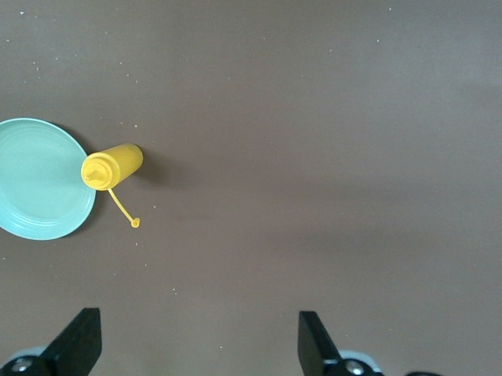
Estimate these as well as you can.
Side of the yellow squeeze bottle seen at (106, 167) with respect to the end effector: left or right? left
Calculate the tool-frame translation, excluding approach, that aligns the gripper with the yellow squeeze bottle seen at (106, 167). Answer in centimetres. 12.8 to the left, then 6.4 up
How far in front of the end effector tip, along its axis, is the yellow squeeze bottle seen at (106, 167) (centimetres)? 25.0
